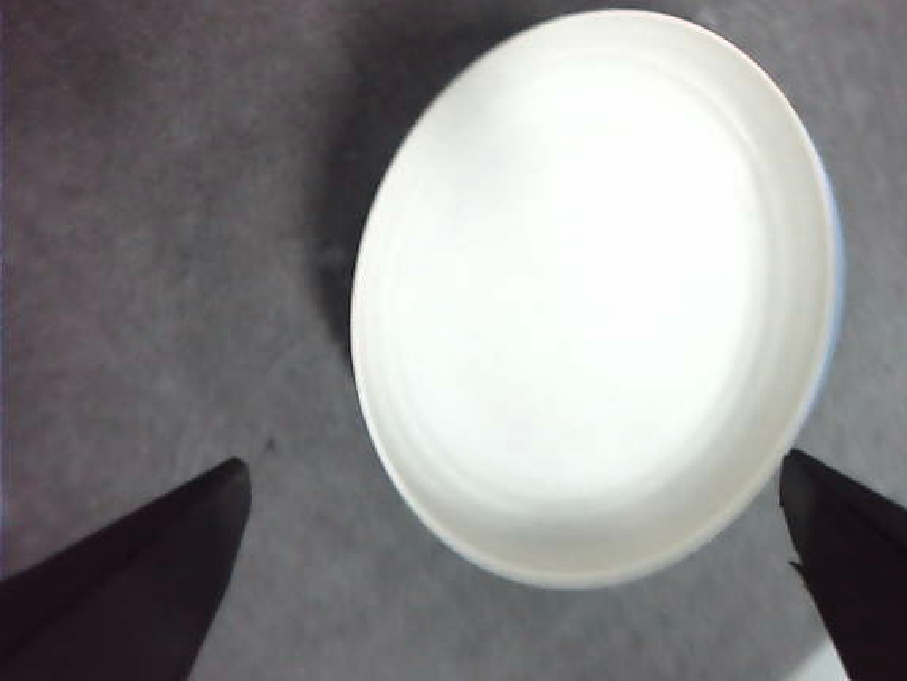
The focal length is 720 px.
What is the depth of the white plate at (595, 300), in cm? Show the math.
Real size ≈ 20.7 cm
Edge pixels: (465, 555), (723, 39)
Size in pixels = sqrt((723 - 465)^2 + (555 - 39)^2) = 577 px
Distance = focal length * real size / size in pixels = 720 * 20.7 / 577 = 25.8 cm
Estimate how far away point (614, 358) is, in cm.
28.9
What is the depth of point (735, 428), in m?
0.306
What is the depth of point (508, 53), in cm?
23.4
